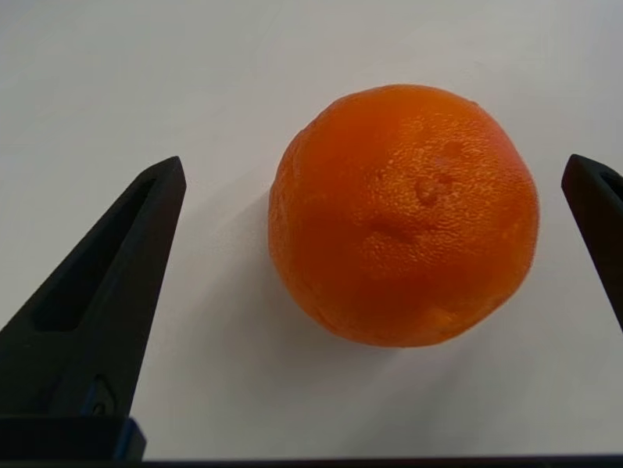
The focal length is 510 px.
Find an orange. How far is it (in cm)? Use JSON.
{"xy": [402, 195], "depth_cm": 11.5}
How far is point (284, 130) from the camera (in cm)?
19.1
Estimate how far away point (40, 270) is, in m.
0.168
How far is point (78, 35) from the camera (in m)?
0.186
